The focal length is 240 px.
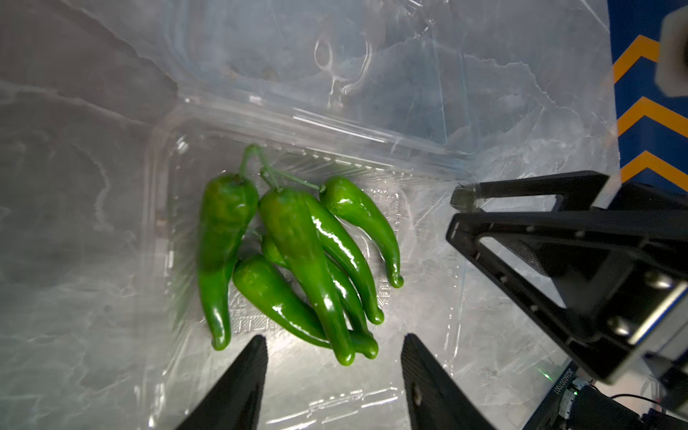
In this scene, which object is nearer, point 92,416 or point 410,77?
point 92,416

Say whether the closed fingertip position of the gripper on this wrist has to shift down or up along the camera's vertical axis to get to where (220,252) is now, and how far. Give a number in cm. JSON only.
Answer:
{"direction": "up", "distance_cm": 3.2}

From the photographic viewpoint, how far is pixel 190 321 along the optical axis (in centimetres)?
14.3

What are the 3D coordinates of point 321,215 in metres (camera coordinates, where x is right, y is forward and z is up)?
(-0.009, 0.138, -0.002)

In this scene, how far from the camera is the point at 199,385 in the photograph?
5.84 inches

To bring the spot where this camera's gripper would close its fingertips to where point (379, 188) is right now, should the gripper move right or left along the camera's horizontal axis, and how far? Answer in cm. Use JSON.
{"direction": "right", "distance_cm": 3.3}

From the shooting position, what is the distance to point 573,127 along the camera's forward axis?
0.292 meters

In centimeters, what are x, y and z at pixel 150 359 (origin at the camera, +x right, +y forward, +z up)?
(-10.6, 13.6, -7.9)

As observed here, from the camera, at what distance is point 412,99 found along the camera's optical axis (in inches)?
7.53

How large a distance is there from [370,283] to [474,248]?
0.219ft

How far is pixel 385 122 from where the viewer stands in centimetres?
18.3

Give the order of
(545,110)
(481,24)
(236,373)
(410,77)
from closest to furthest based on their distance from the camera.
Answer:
(236,373)
(410,77)
(481,24)
(545,110)

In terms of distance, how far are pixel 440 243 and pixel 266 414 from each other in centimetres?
18.6

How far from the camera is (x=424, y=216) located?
0.209m

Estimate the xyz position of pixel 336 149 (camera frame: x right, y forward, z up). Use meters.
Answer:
(0.000, 0.169, 0.041)

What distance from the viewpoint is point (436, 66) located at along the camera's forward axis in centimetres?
19.8

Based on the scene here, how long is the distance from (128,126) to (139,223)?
1.84 inches

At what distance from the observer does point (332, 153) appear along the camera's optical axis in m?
0.168

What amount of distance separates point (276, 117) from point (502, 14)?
0.771 ft

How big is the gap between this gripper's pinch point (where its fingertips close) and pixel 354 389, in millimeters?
135

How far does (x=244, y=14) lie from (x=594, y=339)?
0.750 feet

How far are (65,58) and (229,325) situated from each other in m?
0.148

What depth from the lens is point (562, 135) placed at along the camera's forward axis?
28.3cm

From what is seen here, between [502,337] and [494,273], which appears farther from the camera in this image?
[502,337]

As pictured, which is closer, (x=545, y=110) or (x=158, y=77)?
(x=158, y=77)

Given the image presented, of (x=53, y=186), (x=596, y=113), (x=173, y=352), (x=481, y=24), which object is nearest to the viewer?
(x=53, y=186)

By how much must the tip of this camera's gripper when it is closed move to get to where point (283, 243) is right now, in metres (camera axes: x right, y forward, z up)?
(-0.026, 0.021, 0.036)
